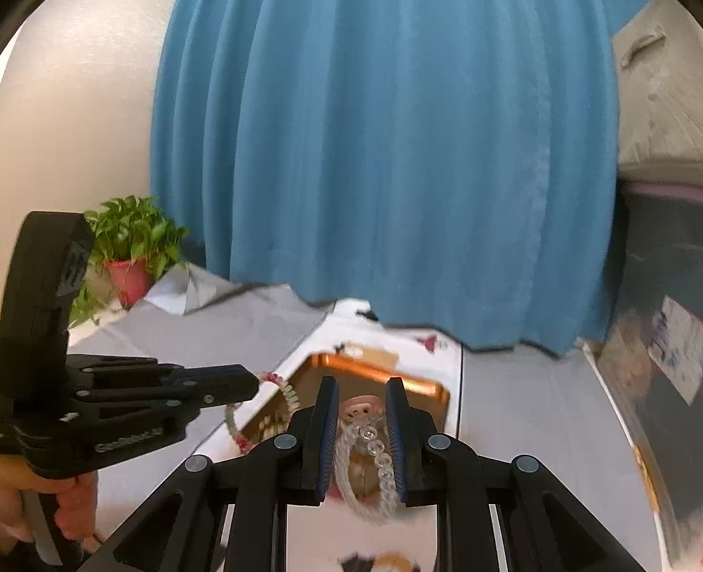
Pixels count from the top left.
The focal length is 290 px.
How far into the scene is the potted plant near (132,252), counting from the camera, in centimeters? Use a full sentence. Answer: The camera is separated from the potted plant near (132,252) by 52.5 cm.
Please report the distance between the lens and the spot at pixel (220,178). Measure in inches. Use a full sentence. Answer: The range from the camera to the spot at pixel (220,178) is 27.1 in.
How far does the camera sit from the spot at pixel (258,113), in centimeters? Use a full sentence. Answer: The distance from the camera to the spot at pixel (258,113) is 59.8 cm.
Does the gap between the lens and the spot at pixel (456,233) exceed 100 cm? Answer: no
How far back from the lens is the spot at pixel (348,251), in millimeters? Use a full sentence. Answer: The depth of the spot at pixel (348,251) is 688 mm.
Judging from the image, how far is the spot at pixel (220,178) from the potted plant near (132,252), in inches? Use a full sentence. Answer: A string stretched from the spot at pixel (220,178) to the potted plant near (132,252) would measure 11.8 in.
